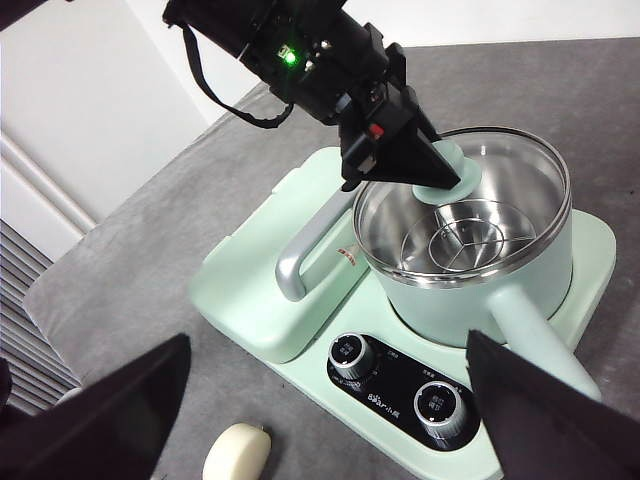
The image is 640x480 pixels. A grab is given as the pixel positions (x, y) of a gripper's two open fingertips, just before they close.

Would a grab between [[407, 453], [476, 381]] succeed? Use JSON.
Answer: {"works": false, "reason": "blocked"}

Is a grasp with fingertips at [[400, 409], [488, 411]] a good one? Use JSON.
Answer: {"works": true}

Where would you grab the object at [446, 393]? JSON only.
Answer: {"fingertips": [[411, 417], [476, 405]]}

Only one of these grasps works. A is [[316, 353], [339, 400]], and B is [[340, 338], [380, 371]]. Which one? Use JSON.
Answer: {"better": "B", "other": "slips"}

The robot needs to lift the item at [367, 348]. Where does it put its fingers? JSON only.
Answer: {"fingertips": [[332, 328], [381, 395]]}

